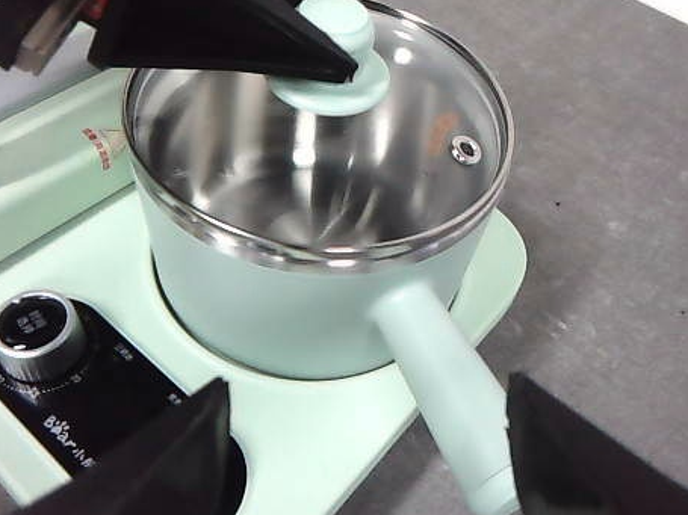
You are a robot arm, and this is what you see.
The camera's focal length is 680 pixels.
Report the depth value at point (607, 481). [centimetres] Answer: 8.3
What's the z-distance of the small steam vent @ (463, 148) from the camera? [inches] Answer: 10.5
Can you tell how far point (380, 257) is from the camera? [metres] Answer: 0.237
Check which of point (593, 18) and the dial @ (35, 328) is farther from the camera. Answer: point (593, 18)
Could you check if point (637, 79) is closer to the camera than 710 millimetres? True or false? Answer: true
